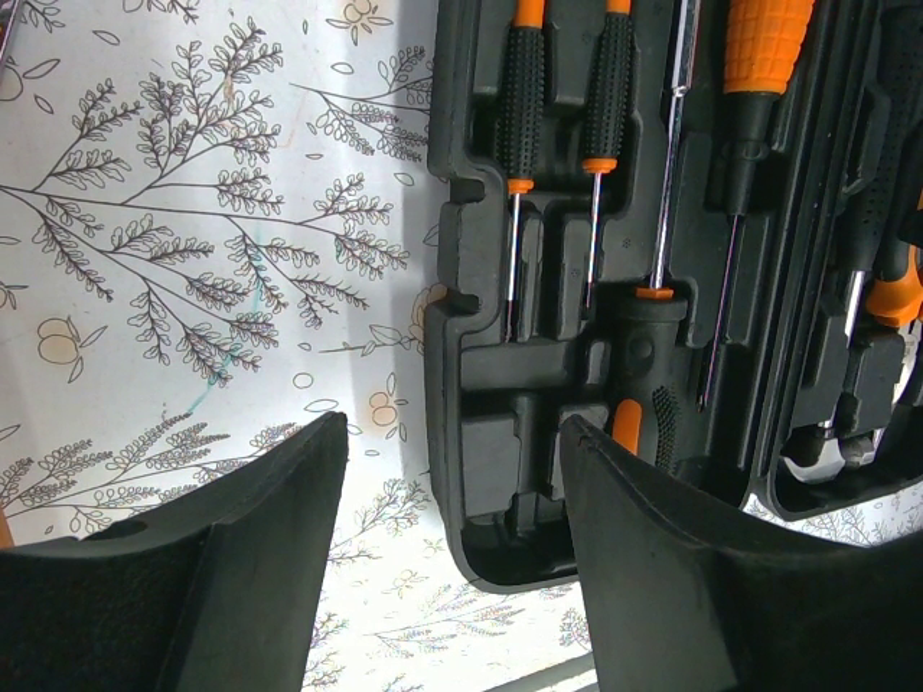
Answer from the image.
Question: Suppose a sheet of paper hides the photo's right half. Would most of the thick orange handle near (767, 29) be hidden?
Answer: yes

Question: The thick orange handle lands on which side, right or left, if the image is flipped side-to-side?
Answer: left

